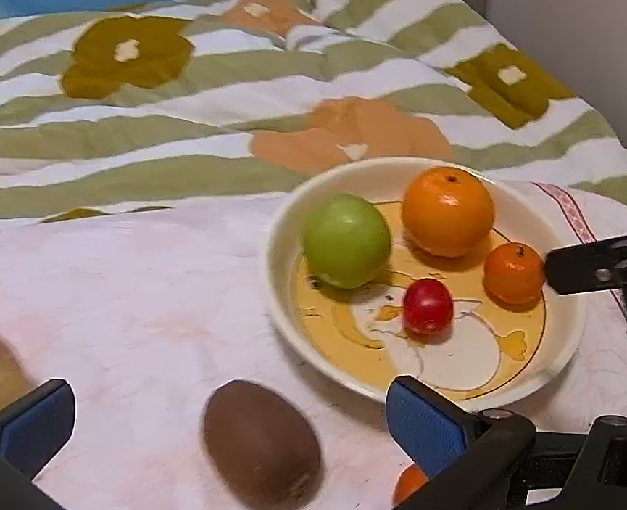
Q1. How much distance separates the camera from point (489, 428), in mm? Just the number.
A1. 101

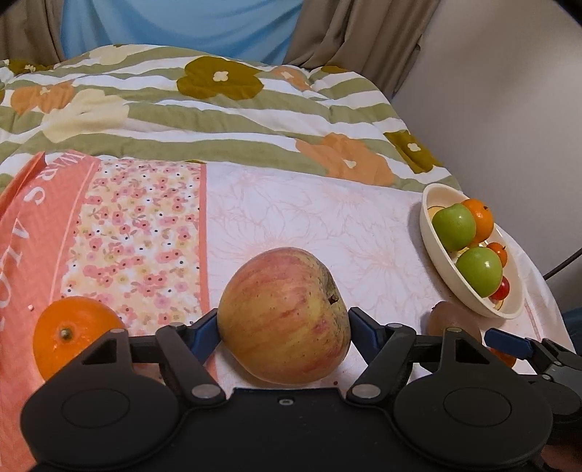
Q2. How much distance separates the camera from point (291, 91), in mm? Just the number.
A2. 701

